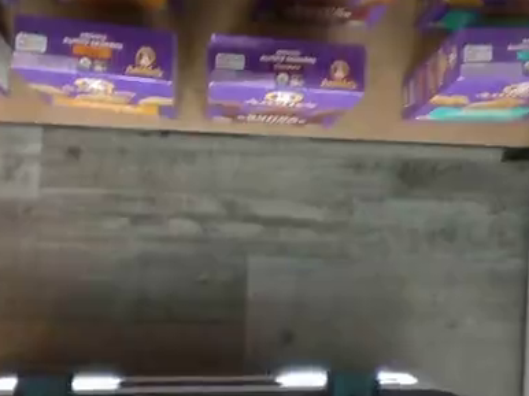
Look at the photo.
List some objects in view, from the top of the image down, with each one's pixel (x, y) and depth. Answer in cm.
- purple snack box: [77, 63], 71.0 cm
- purple snack box: [267, 81], 72.5 cm

